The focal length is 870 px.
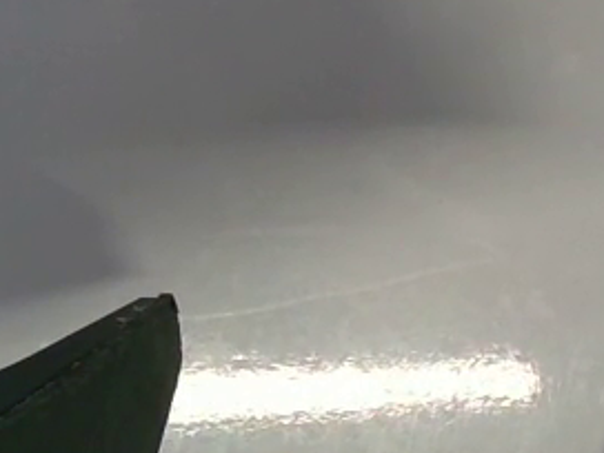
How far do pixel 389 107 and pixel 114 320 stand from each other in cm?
6.8

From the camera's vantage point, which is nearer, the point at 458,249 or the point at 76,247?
the point at 76,247

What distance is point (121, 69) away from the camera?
0.16 metres

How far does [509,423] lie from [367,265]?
0.06 meters

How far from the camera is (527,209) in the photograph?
0.19m

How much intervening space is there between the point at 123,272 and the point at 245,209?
0.082ft

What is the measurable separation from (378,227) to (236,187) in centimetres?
3.1

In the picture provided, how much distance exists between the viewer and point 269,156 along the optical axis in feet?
0.55

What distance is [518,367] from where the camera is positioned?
0.650 ft

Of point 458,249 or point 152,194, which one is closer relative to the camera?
point 152,194

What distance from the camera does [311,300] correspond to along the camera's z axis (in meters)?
0.18

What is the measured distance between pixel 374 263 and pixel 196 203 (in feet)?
0.13

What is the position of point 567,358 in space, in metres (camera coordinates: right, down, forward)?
(0.063, 0.032, 0.201)

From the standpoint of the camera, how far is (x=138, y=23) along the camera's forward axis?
6.08 inches

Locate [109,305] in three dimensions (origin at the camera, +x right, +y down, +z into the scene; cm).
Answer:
(-3.5, 1.5, 16.8)

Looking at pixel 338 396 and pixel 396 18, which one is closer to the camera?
pixel 396 18

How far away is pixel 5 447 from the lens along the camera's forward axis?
0.10 meters

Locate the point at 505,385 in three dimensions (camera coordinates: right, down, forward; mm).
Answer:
(47, 37, 199)

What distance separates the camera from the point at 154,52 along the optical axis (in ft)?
0.51

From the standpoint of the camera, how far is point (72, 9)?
151 millimetres

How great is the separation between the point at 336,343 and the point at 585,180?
6.6cm
